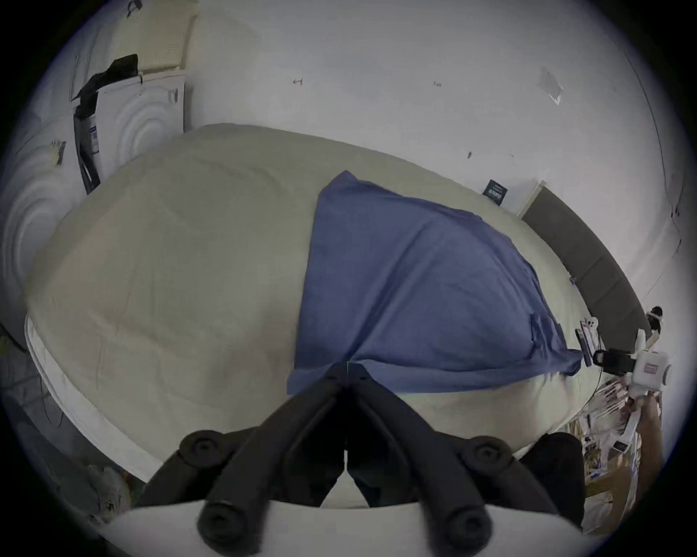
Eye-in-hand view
Distance of pixel (403, 234) from the lens? Answer in inches. Reply in plain English.
Answer: I'd say 14.5 inches.
Compute the depth of pixel (376, 284) in camera coordinates. Answer in inches. Reply in plain English.
Answer: Maybe 11.1 inches.
I want to know how far pixel (396, 244) is from the camera. Answer in inches. Reply in plain English.
Answer: Depth: 13.7 inches.
